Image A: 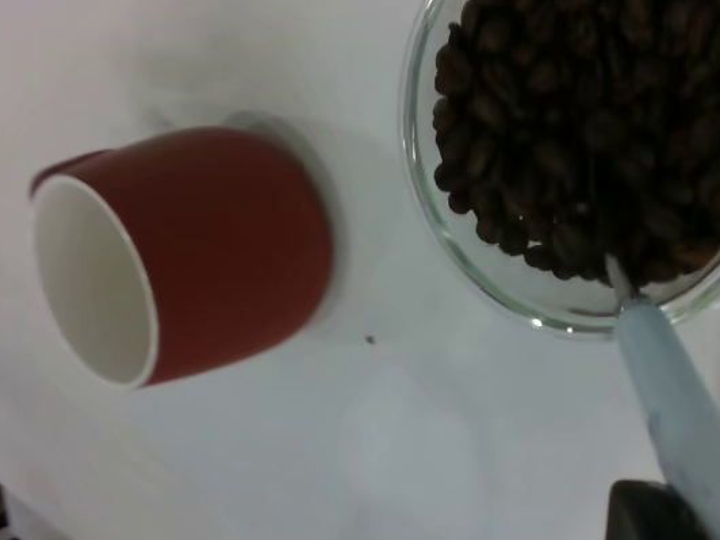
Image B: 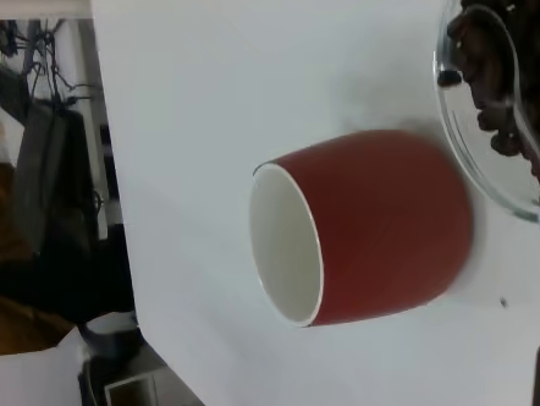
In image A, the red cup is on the left.
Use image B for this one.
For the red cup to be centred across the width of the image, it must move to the left.
